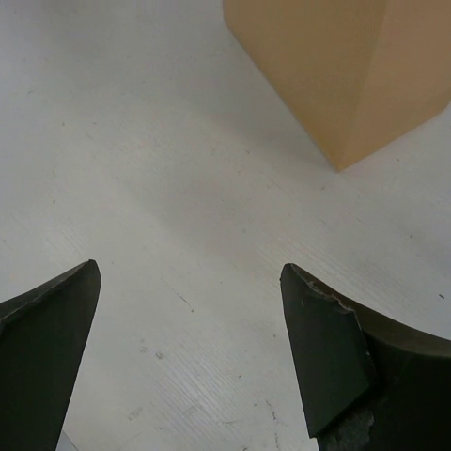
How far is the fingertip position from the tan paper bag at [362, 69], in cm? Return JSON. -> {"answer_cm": 15.0}
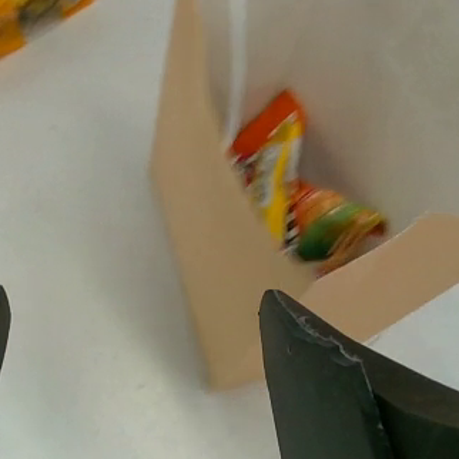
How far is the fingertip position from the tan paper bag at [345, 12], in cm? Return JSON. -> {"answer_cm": 27.1}
